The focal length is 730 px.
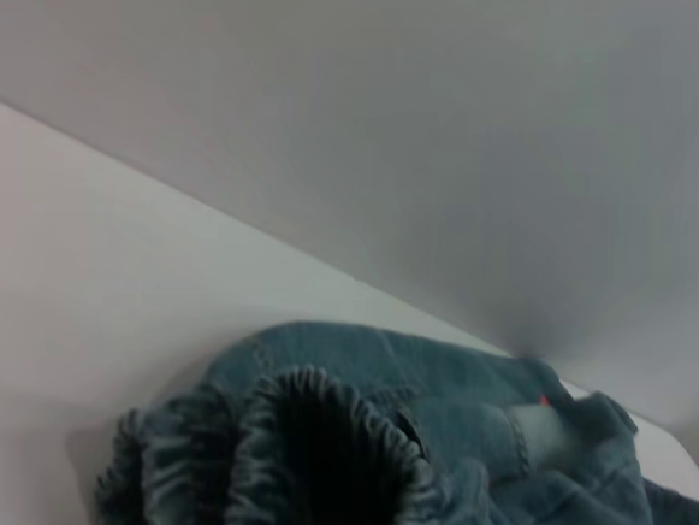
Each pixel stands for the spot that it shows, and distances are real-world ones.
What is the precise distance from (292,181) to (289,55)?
0.266 ft

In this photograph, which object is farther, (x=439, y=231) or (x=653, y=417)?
(x=653, y=417)

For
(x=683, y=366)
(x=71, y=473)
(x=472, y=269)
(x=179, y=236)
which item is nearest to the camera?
(x=71, y=473)

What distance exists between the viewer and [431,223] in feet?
1.530

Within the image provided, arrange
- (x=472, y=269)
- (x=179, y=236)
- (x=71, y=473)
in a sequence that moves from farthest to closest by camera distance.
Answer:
1. (x=472, y=269)
2. (x=179, y=236)
3. (x=71, y=473)

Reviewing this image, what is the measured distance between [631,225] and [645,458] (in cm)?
29.6

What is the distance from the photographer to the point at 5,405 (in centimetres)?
23.2

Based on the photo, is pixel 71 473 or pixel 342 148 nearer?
pixel 71 473

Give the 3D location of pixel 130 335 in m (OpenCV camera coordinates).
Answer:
(-0.088, 0.029, 0.295)

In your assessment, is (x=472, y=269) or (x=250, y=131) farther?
(x=472, y=269)

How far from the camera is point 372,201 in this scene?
0.438 metres

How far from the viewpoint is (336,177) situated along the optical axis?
1.364 feet

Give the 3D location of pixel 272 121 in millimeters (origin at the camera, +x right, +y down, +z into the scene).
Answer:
(-39, -72, 375)

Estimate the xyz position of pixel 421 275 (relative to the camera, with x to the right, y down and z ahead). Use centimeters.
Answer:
(5.0, 0.9, 50.6)

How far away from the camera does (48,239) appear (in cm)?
29.9

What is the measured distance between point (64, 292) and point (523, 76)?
0.254 meters

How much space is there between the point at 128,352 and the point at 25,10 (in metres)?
0.147

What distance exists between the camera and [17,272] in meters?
0.274

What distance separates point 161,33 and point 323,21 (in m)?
0.072

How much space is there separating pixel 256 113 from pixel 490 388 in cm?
25.6

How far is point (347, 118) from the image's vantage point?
384mm

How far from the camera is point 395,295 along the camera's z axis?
0.517m

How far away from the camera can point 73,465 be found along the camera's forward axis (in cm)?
23.5
